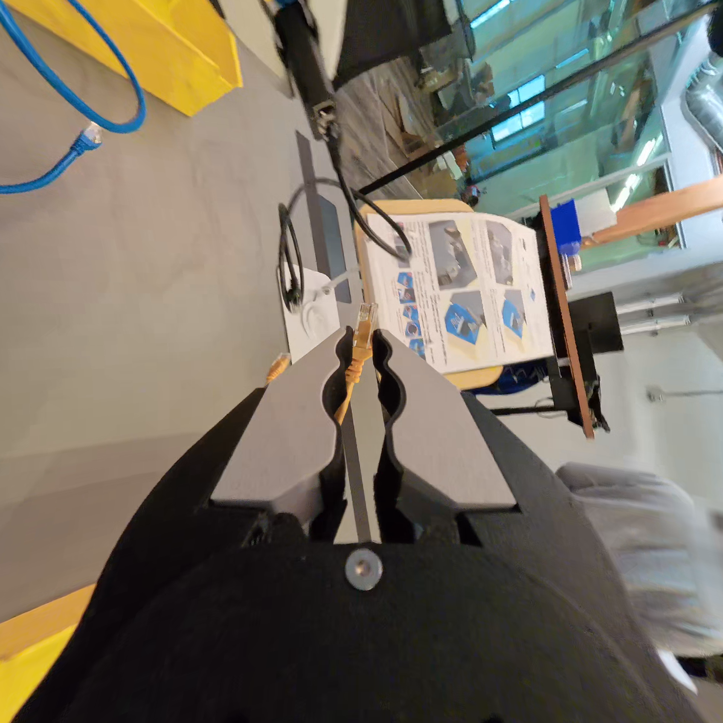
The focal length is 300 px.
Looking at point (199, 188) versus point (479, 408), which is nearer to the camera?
point (479, 408)

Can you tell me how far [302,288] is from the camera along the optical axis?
0.592 m

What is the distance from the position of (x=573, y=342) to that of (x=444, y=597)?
1718 mm

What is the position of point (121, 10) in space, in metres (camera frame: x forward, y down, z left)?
(0.306, -0.354, 0.243)

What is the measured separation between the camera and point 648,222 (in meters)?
2.097

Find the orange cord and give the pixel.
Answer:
[362,340]

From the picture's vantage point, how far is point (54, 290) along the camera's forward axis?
0.958 ft

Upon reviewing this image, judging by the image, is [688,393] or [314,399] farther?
[688,393]

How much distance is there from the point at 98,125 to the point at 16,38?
0.263 ft

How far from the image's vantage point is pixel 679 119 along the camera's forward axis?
9.592 ft

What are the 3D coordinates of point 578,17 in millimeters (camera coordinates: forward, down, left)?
(4505, -5104, -3230)

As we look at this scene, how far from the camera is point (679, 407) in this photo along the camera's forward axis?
3462mm

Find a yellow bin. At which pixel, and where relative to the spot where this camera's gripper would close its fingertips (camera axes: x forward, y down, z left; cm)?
[156,51], offset (19.6, -34.2, 23.6)

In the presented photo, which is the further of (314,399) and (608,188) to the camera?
(608,188)

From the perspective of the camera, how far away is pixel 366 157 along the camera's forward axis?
8.885 ft

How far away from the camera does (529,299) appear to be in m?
0.621

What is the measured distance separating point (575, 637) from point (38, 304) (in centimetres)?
41.6

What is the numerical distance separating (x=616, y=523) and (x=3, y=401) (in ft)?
5.094

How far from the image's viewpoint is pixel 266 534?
0.198 ft
